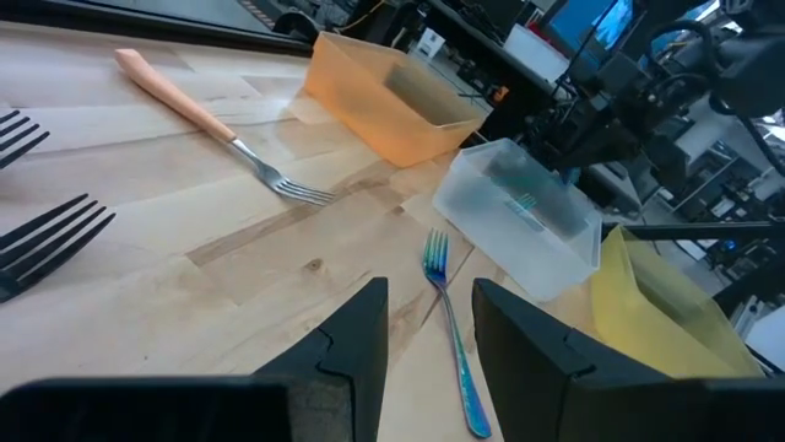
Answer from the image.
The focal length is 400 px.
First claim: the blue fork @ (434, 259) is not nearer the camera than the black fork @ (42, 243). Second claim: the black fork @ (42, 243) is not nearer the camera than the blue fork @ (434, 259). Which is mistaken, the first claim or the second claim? the second claim
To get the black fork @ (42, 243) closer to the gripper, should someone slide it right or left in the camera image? right
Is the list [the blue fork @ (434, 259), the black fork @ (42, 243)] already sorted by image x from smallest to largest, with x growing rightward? no
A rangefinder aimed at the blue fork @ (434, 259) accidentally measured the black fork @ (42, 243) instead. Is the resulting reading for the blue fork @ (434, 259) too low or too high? too low
